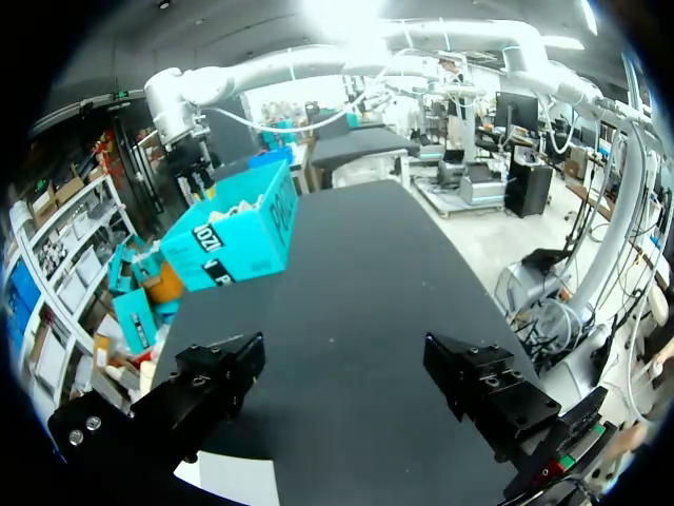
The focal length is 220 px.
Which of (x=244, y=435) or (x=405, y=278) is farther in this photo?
(x=405, y=278)

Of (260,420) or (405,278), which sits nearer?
(260,420)

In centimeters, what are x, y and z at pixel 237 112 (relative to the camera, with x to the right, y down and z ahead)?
(-81.8, -113.7, 130.9)

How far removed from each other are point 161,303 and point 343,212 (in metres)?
1.578

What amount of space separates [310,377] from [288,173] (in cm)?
59.3

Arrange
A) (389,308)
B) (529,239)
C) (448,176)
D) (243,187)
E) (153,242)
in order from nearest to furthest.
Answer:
(389,308), (243,187), (153,242), (529,239), (448,176)

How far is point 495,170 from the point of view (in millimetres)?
1691

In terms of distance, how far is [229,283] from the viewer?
0.476 m

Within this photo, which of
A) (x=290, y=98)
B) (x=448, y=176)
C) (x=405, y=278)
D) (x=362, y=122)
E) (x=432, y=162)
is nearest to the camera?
(x=405, y=278)

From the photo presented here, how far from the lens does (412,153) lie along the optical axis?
50.81 inches

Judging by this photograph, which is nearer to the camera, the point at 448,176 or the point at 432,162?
the point at 448,176

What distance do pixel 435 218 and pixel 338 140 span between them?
1.102 metres

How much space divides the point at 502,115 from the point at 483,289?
2.289m

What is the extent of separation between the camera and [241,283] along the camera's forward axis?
1.556ft

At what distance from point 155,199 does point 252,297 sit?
330.9 centimetres

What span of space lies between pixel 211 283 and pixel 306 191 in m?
1.113

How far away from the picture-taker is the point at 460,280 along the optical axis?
37.0 cm

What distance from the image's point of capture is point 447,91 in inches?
50.27

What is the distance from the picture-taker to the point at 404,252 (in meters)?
0.461

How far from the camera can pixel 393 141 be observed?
1.421 metres

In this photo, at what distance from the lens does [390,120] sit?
355.5 cm

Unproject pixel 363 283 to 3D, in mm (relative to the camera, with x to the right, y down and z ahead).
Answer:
(39, 45, 414)

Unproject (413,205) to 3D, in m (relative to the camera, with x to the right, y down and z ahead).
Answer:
(0.206, -0.158, 0.618)
